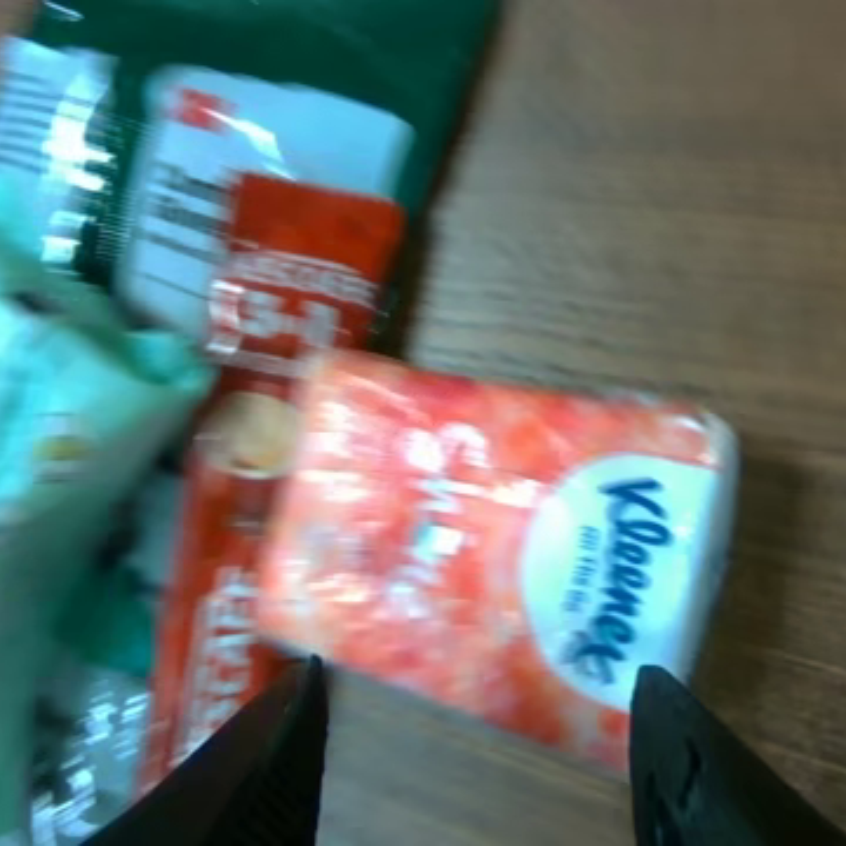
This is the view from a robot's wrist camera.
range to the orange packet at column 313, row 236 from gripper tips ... 9.6 centimetres
